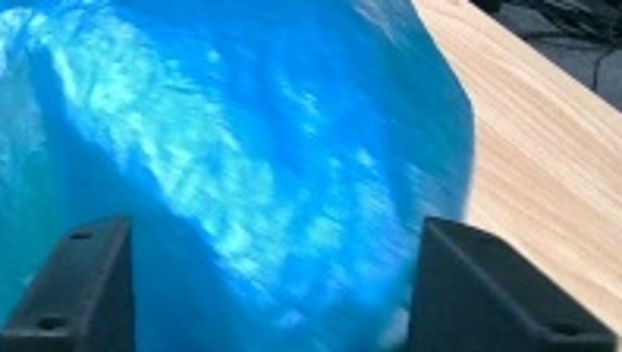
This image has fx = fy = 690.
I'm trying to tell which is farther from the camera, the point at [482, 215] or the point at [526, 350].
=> the point at [482, 215]
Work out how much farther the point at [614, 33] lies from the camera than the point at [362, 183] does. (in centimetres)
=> about 149.8 cm
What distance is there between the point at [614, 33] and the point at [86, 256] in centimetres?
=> about 172.4 cm
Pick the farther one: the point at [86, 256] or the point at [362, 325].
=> the point at [362, 325]
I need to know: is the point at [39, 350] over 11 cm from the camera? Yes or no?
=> no
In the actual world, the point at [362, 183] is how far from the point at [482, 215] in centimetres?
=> about 32.0 cm
